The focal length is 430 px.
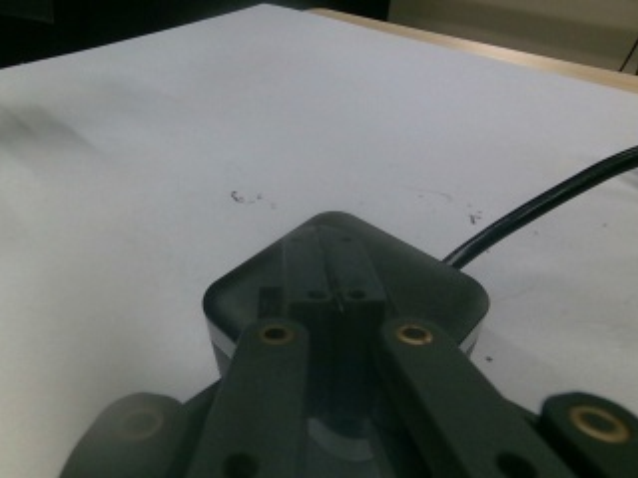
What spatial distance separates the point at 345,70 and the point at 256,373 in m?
0.381

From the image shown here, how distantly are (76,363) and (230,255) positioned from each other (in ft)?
0.269

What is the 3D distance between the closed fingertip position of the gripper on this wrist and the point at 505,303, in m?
0.113

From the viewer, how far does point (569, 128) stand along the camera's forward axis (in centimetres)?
30.6

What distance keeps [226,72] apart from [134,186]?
0.628ft

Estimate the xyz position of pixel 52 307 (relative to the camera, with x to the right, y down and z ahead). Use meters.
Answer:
(-0.121, 0.031, 0.185)

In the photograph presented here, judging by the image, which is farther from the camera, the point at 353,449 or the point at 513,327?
the point at 513,327

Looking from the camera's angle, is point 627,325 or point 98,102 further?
point 98,102

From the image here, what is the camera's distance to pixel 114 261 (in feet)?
0.682

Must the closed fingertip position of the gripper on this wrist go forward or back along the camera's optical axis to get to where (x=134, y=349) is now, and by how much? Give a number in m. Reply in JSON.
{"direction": "forward", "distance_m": 0.057}

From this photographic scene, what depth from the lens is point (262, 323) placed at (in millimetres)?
72

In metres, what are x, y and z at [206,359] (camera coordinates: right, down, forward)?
(-0.045, 0.048, 0.167)

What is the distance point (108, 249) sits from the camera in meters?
0.215

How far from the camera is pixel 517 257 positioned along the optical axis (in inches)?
8.34

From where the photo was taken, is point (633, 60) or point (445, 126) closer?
point (445, 126)

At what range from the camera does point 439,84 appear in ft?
1.200

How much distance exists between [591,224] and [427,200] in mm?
79

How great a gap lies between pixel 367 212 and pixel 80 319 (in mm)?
151

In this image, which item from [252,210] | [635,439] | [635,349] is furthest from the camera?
[252,210]

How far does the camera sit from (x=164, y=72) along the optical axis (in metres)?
0.406

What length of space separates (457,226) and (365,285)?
0.160 meters

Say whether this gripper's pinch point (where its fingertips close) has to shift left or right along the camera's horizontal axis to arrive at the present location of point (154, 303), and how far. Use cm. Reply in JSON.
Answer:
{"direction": "left", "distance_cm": 7.2}

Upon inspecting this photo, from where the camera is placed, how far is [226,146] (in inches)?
11.61

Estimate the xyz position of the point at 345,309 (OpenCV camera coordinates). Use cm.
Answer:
(0.5, 1.3, 7.7)

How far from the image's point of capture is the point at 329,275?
8.7cm

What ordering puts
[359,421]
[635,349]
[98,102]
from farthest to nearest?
[98,102]
[635,349]
[359,421]

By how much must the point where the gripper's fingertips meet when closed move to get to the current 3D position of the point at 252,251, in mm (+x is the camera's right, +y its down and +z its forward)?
(-32, 0, 101)
